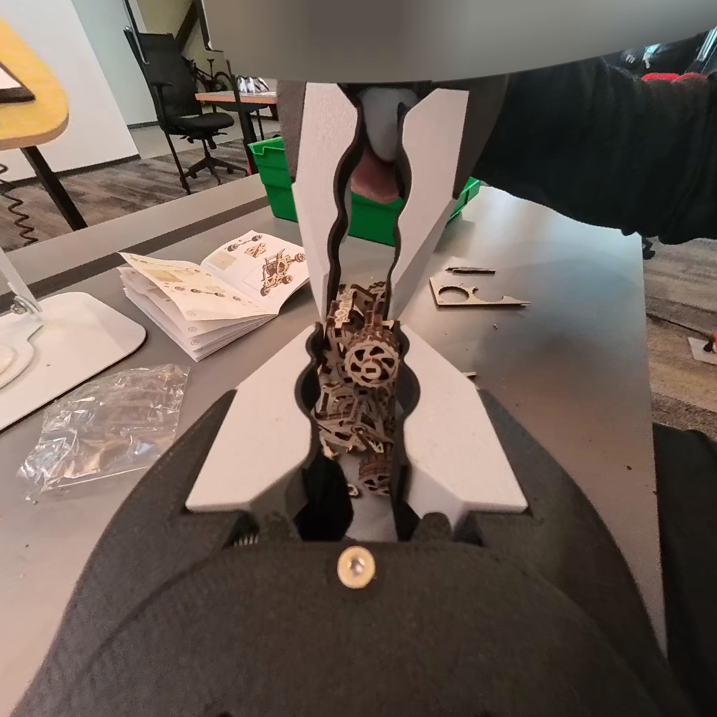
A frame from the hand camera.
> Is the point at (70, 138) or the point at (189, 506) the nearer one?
The point at (189, 506)
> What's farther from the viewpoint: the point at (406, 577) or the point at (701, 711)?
The point at (701, 711)
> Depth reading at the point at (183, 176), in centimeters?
266.7 centimetres
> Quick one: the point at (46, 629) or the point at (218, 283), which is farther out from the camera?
The point at (218, 283)
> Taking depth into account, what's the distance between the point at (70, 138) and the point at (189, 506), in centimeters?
497.9 centimetres
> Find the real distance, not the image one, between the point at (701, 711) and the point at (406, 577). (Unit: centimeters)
17.7 centimetres
